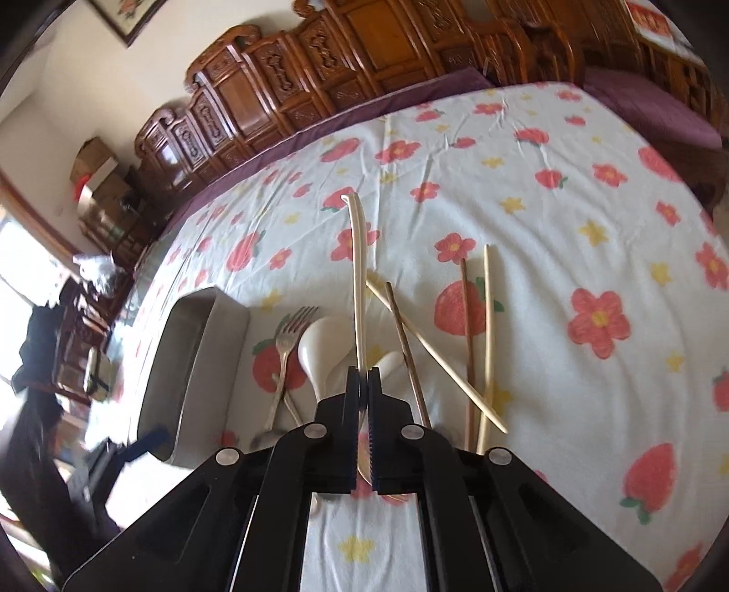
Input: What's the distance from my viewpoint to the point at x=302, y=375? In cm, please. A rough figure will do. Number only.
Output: 24
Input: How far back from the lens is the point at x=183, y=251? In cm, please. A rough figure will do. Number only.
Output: 59
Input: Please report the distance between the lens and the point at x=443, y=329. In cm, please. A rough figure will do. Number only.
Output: 20
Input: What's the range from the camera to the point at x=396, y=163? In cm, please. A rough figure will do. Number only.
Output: 34
